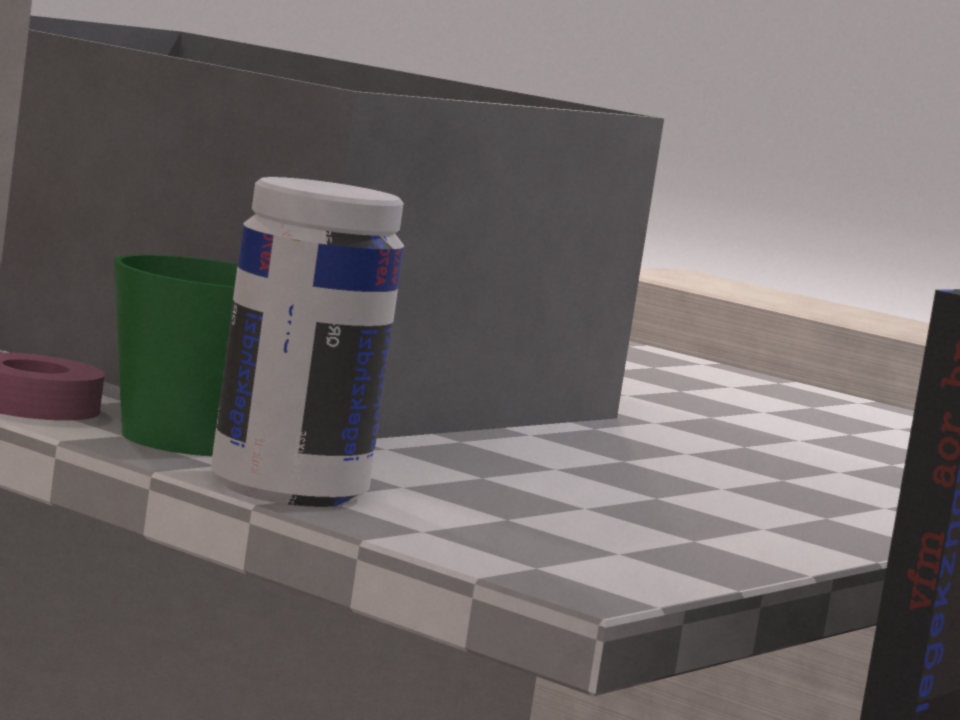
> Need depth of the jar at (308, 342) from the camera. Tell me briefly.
Maybe 40.5 inches.
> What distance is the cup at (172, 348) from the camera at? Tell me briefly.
Roughly 43.4 inches.
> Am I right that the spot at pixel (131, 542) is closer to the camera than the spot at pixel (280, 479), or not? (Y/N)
N
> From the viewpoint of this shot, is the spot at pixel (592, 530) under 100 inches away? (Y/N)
Y
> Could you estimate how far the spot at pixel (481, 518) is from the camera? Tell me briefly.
Somewhere near 42.3 inches.
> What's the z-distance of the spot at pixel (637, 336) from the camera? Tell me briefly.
Depth: 113.1 inches.
